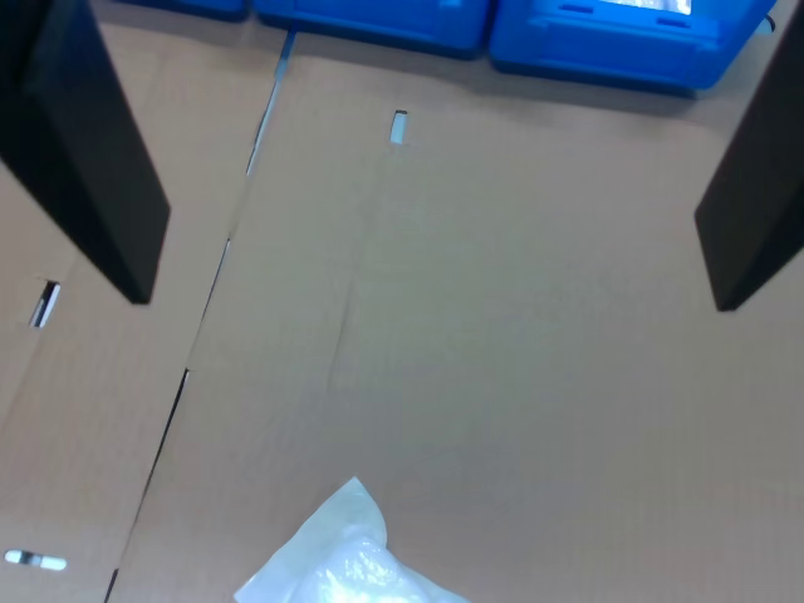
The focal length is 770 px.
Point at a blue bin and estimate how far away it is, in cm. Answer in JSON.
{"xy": [591, 40], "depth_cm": 48.3}
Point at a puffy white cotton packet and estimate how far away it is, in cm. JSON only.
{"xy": [336, 559], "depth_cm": 32.7}
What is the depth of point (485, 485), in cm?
38.1
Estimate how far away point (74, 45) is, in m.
0.087
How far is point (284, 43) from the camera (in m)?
0.520
